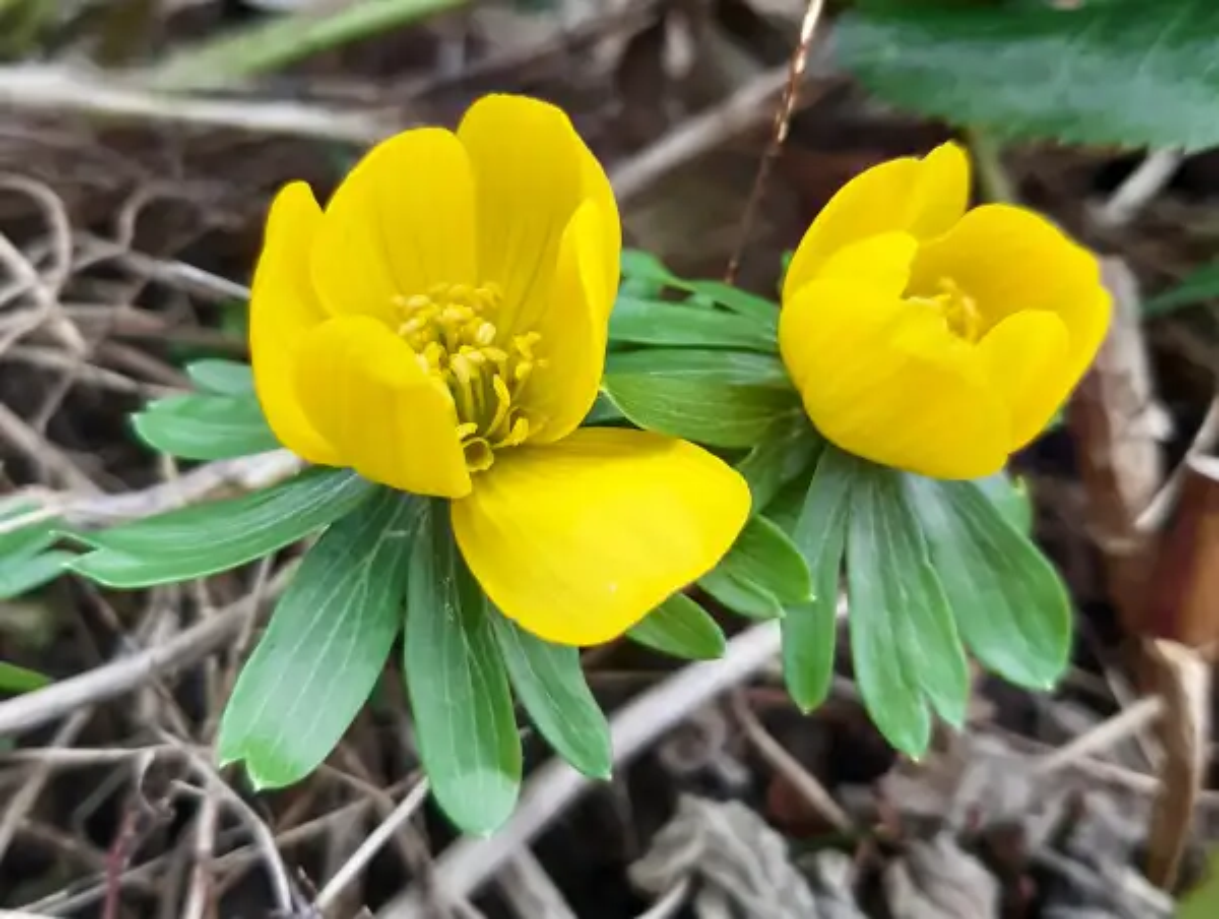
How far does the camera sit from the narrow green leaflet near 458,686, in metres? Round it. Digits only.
0.13
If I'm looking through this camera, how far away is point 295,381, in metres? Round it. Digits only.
0.13
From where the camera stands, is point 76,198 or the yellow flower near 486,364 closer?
yellow flower near 486,364
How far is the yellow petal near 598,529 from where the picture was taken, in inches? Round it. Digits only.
5
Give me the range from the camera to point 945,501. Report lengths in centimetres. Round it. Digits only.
14
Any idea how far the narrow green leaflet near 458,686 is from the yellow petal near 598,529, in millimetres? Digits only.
13
